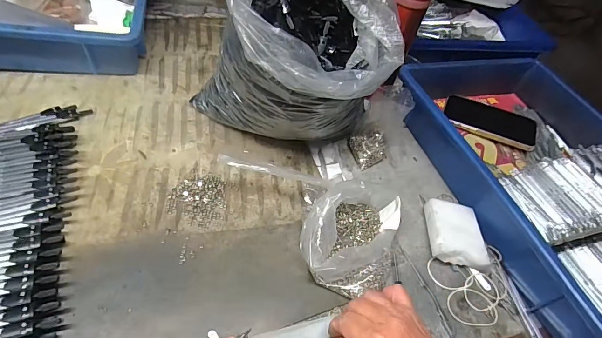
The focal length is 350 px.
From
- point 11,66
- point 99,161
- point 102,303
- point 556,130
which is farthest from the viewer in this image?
point 556,130

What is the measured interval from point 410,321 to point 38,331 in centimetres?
31.4

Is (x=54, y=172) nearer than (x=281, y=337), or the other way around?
(x=281, y=337)

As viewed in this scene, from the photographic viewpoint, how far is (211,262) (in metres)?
0.374

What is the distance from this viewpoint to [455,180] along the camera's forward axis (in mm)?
475

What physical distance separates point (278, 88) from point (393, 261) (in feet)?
0.759

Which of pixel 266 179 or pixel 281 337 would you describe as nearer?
pixel 281 337

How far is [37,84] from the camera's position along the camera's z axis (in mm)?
481

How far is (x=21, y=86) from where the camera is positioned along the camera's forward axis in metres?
0.475

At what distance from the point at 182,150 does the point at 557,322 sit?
1.570 feet

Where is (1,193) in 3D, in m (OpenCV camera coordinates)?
(-0.316, 0.026, 0.370)

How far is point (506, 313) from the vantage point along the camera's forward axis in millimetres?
387

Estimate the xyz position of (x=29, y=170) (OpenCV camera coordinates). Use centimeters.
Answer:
(-29.8, 0.1, 38.5)

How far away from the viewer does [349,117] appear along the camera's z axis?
0.462m

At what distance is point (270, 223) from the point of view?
1.366 ft

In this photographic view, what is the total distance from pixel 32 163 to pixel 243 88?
0.247m

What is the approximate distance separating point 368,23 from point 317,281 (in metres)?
0.287

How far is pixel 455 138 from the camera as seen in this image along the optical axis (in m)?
0.451

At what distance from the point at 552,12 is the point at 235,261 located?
2145mm

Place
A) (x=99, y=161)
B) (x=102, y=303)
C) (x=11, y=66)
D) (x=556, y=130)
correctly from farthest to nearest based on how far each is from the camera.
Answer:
(x=556, y=130) > (x=11, y=66) > (x=99, y=161) > (x=102, y=303)

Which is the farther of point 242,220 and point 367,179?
point 367,179

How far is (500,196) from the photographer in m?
0.402

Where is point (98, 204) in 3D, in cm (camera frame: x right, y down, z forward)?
(-22.8, 4.0, 39.5)
